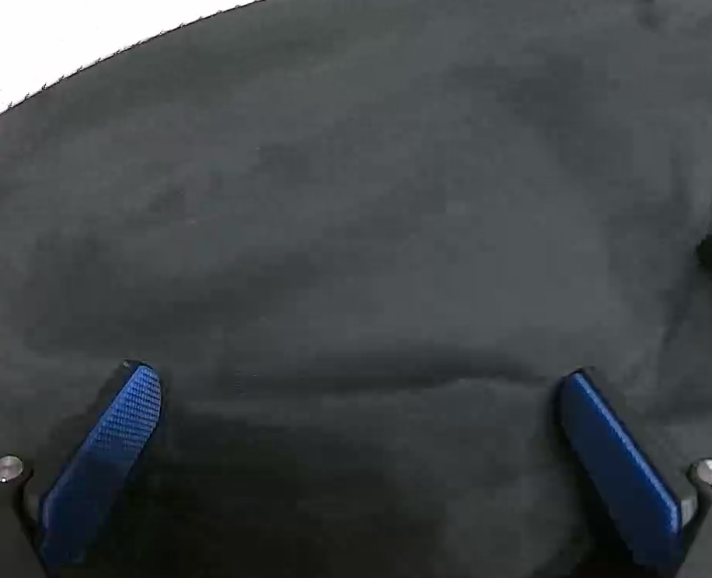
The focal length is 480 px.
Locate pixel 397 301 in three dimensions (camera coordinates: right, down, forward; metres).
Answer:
(0.012, 0.004, 0.141)

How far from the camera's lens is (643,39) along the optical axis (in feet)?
0.569

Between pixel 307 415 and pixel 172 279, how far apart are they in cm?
6.1

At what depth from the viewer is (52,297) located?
14.3cm

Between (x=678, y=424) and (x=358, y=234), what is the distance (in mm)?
117

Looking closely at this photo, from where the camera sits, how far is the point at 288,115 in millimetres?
161

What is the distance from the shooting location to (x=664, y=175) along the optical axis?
14.9 centimetres

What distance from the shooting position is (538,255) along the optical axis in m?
0.144

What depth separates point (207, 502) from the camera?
0.115 m

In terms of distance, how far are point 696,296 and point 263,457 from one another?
148mm

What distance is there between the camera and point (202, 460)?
12.1cm

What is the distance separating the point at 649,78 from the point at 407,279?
138 mm

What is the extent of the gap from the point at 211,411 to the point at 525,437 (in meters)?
0.086

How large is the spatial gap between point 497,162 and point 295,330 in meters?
0.088

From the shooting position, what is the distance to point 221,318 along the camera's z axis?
14.0 cm

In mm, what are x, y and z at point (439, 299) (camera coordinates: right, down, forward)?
(25, 3, 140)

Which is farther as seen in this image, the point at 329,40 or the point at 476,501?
the point at 329,40

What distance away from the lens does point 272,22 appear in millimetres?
173

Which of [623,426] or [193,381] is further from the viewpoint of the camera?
[193,381]

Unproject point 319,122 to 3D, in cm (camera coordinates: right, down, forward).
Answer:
(-1.3, -5.8, 16.1)
